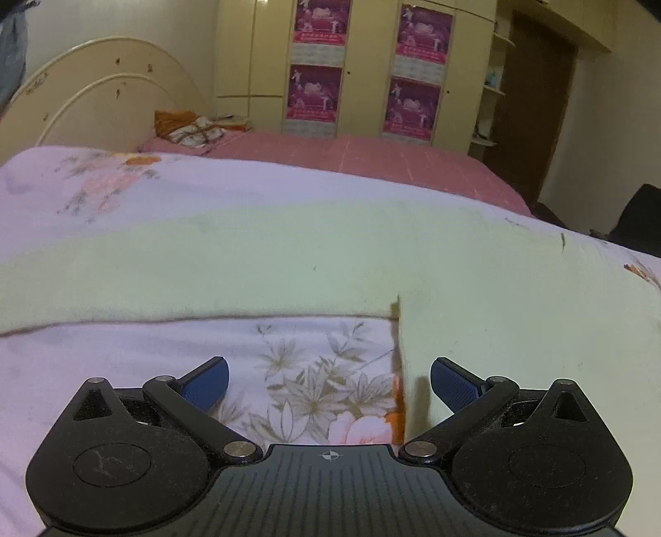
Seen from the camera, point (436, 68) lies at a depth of 175.7 cm.
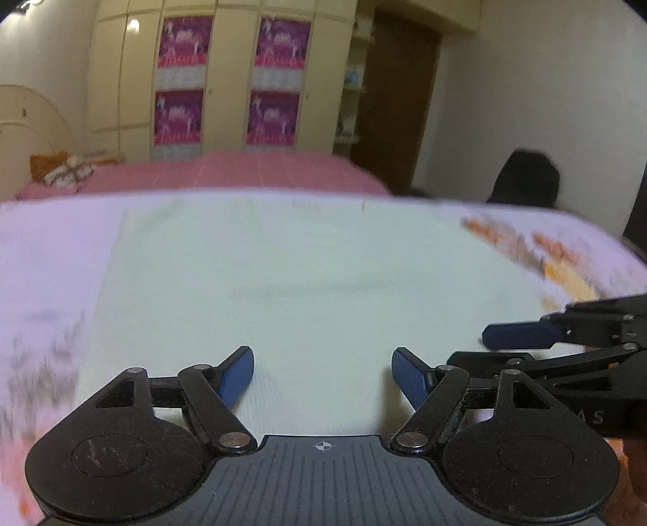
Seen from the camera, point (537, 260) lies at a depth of 35.5 cm.
